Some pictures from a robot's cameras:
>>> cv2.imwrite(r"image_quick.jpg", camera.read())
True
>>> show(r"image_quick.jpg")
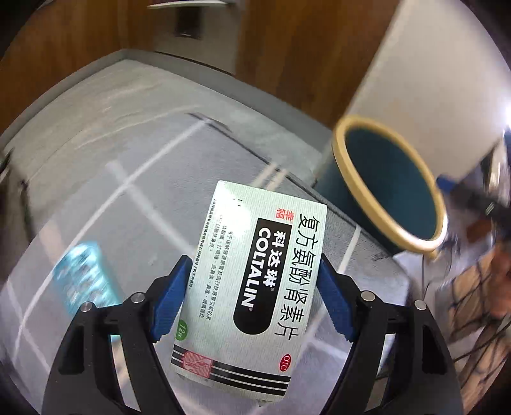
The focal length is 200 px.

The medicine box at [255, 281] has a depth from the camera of 97mm.
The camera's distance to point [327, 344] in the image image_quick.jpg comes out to 146mm.
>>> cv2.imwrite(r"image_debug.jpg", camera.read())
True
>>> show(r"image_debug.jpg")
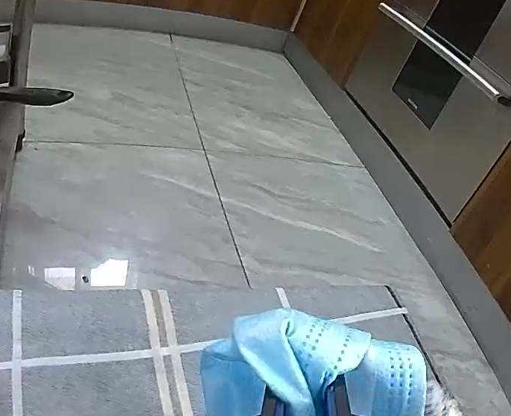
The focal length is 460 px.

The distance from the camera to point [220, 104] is 1231mm.
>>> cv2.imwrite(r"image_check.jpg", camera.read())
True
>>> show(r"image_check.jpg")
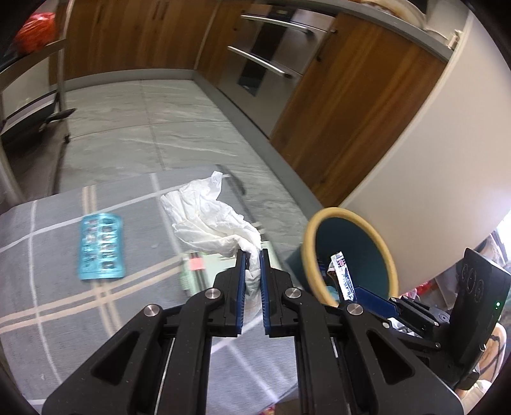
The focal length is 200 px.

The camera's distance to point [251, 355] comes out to 197mm.
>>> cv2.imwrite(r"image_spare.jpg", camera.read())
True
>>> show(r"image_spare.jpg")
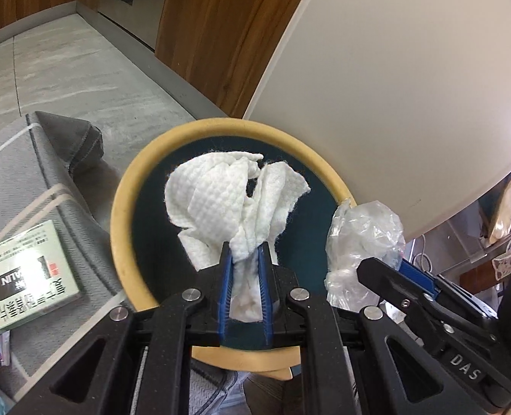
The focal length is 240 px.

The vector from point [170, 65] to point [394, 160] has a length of 589mm.
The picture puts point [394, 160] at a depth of 237mm.
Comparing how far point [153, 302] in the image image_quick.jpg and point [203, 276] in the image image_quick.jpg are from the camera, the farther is point [203, 276] in the image image_quick.jpg.
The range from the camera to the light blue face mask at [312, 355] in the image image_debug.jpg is 106mm.
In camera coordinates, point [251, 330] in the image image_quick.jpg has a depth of 86mm.
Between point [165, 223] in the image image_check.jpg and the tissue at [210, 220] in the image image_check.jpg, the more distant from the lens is point [165, 223] in the image image_check.jpg.
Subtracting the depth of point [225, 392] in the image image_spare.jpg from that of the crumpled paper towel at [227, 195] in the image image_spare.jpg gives -46mm.
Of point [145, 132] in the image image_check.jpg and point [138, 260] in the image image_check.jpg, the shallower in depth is point [138, 260] in the image image_check.jpg.
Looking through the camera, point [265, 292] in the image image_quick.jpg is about 94mm away.
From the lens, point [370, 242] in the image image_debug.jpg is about 957mm away.
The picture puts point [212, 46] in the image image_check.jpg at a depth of 974mm.
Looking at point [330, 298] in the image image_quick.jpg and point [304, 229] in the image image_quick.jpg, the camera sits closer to point [330, 298] in the image image_quick.jpg.
